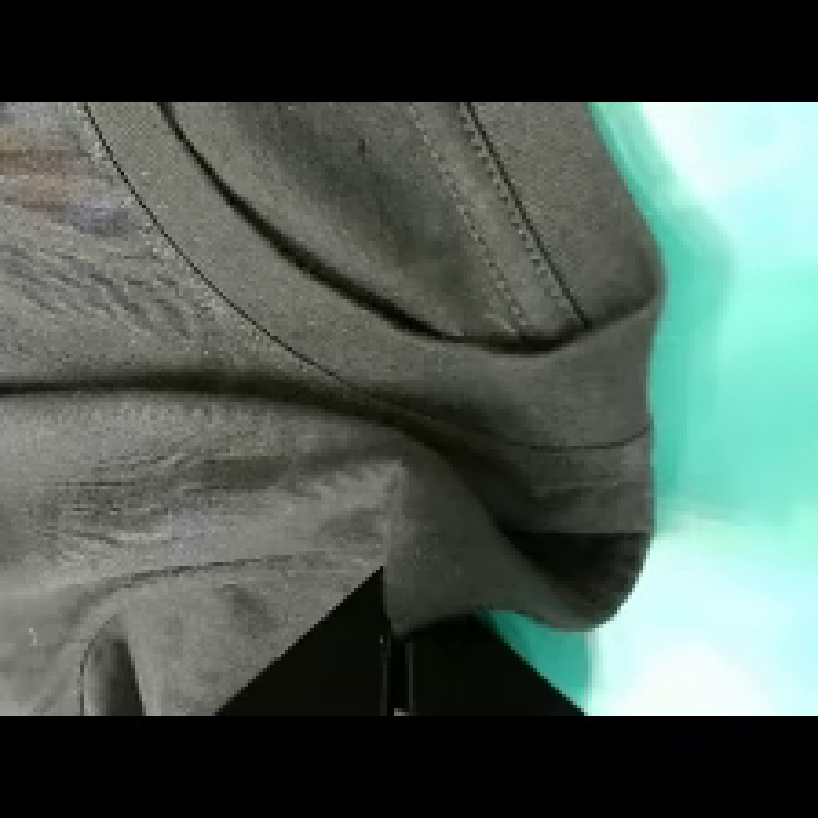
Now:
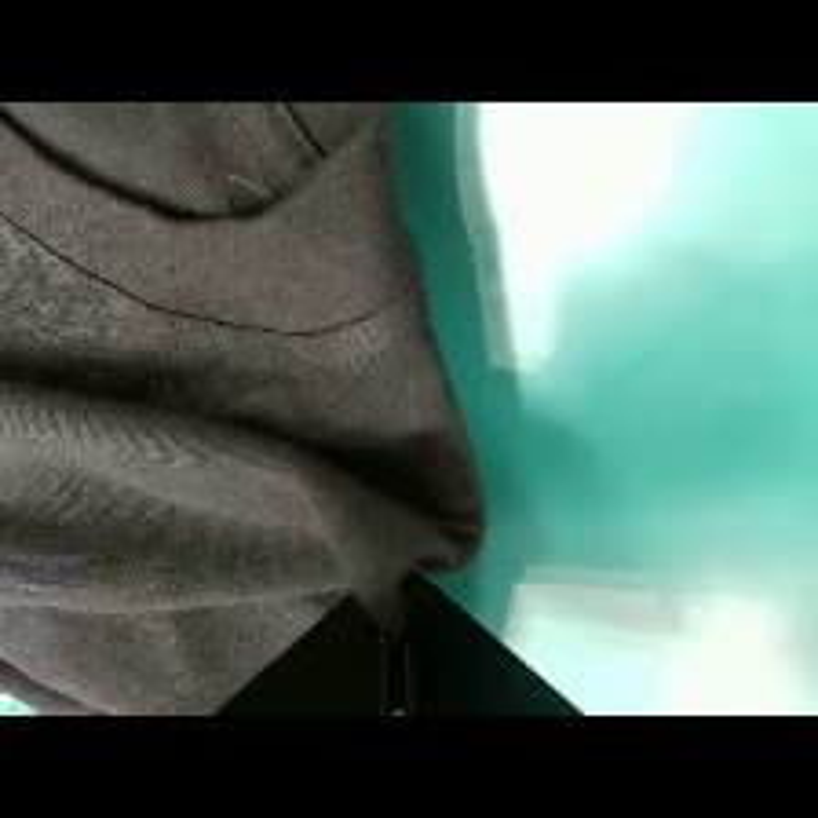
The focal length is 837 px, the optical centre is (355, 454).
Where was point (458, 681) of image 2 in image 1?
on the gripper
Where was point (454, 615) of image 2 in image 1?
on the gripper
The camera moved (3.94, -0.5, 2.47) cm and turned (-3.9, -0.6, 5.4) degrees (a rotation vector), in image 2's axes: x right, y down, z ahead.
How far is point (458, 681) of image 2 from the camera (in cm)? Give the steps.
In image 1: it moves with the camera, so can't triangulate
Depth ~ 11.3 cm
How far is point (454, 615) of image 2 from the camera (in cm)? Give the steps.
In image 1: it moves with the camera, so can't triangulate
Depth ~ 13.5 cm
